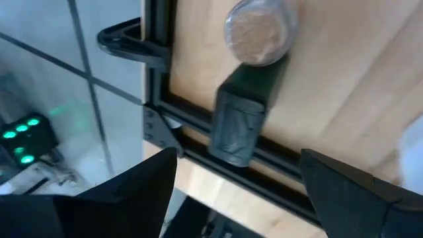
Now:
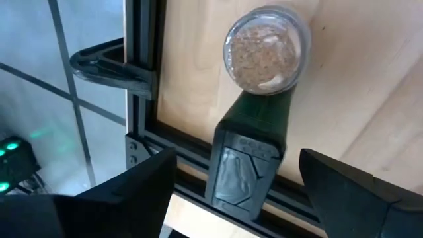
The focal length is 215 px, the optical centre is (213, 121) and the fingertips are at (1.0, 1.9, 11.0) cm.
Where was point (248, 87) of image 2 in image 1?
[244, 59]
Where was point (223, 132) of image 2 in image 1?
[222, 93]
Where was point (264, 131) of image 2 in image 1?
[253, 93]
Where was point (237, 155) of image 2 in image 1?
[233, 111]
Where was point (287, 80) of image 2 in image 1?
[275, 53]
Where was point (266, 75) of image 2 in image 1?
[258, 49]
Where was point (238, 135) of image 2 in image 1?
[234, 95]
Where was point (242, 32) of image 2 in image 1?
[239, 14]
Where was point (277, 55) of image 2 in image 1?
[267, 32]
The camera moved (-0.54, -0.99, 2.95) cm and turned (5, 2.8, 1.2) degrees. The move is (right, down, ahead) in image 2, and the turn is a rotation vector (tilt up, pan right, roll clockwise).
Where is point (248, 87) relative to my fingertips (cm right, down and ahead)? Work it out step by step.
Match in image 1: (244, 59)
Lens distortion: small
Corrected for the turn = (244, 59) rotated by (-5, -2.8, -1.2) degrees = (232, 79)
Disparity in x = 232 − 248 = -16 px
Pixels from centre = 232 − 213 = 19 px
Depth = (focal length × move right − pixels from centre × move ahead) ÷ disparity = (215 × (-0.54) − 19 × 2.95) ÷ (-16) = (-116.1 − 56.05) ÷ (-16) = -172.15 ÷ (-16) = 10.8 cm
Right of the camera = (x − centre x) × depth ÷ focal length = (248 − 213) × 10.8 ÷ 215 = 1.8 cm
Down from the camera = (y − centre y) × depth ÷ focal length = (87 − 121) × 10.8 ÷ 215 = -1.7 cm
From the fingertips = (right, down, depth) − fingertips = (1.8, -1.7, 10.8) − (1.0, 1.9, 11.0) = (0.8, -3.6, -0.2) cm
Between the fingers? no
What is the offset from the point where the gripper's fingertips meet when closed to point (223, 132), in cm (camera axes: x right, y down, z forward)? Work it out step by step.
Match in image 1: (222, 93)
Lens distortion: small
Corrected for the turn = (222, 93) rotated by (-5, -2.8, -1.2) degrees = (211, 112)
Disparity in y = 112 − 132 = -20 px
Pixels from centre = 112 − 121 = -9 px
Depth = (focal length × move down − pixels from centre × move ahead) ÷ disparity = (215 × (-0.99) − (-9) × 2.95) ÷ (-20) = (-212.85 − (-26.55)) ÷ (-20) = -186.3 ÷ (-20) = 9.3 cm
Right of the camera = (x − centre x) × depth ÷ focal length = (223 − 213) × 9.3 ÷ 215 = 0.4 cm
Down from the camera = (y − centre y) × depth ÷ focal length = (132 − 121) × 9.3 ÷ 215 = 0.5 cm
From the fingertips = (right, down, depth) − fingertips = (0.4, 0.5, 9.3) − (1.0, 1.9, 11.0) = (-0.6, -1.4, -1.7) cm
Between the fingers? no
